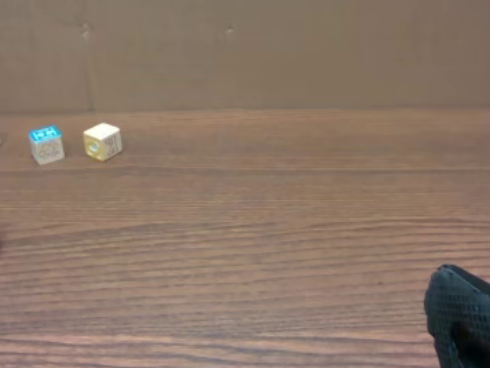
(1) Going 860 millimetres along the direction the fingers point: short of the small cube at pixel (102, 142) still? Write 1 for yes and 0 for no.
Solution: 0
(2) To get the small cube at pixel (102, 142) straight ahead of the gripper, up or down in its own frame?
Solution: down
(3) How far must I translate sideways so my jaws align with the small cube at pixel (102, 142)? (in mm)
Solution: left by 127
